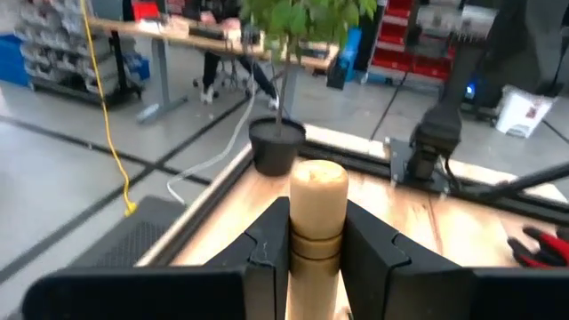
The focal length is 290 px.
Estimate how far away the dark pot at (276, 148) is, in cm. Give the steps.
Actual size ≈ 9.5 cm
Edges: (252, 146), (299, 146)
Size in pixels = 299 − 252 = 47 px
Depth = focal length × actual size ÷ size in pixels = 290 × 9.5 ÷ 47 = 58.6 cm
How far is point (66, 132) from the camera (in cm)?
220.1
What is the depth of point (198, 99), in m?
3.067
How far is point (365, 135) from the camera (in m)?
2.864
